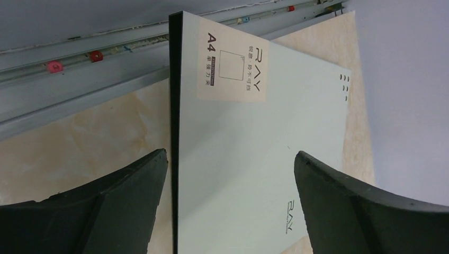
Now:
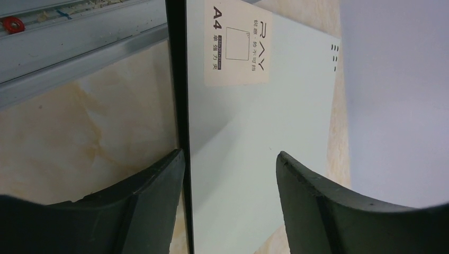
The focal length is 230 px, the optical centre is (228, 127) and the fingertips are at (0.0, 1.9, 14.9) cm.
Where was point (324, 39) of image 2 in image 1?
[330, 68]
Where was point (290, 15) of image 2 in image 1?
[305, 50]
